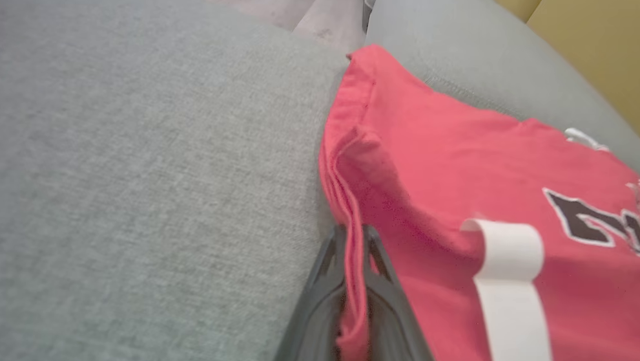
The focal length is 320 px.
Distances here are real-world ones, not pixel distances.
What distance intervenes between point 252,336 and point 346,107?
0.371 ft

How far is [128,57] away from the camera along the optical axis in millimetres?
159

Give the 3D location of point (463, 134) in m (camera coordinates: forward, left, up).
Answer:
(0.206, -0.096, 0.031)

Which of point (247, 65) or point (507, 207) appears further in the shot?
point (247, 65)

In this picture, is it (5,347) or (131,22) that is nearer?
(5,347)

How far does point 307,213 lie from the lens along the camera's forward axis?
0.391ft

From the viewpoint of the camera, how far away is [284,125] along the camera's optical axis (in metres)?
0.15

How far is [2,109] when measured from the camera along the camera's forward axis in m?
0.12

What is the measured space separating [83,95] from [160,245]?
78 millimetres

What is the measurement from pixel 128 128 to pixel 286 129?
6.2cm

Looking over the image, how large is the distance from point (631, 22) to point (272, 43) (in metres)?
1.06

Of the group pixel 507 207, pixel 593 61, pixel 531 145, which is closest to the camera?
pixel 507 207

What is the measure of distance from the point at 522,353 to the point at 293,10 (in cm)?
155.5

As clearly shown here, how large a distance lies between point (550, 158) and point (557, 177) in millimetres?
29

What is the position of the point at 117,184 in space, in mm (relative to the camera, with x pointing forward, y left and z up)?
(107, 65, -1)

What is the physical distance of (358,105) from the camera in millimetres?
163

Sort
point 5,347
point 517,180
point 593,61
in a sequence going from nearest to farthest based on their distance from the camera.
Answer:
1. point 5,347
2. point 517,180
3. point 593,61

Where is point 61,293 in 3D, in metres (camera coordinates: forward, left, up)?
(0.080, 0.064, -0.028)

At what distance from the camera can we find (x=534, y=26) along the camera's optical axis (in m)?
1.20

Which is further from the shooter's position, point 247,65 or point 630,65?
point 630,65

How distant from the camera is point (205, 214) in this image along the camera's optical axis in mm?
107

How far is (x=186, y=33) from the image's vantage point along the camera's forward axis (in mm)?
199

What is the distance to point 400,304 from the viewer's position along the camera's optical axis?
0.230ft
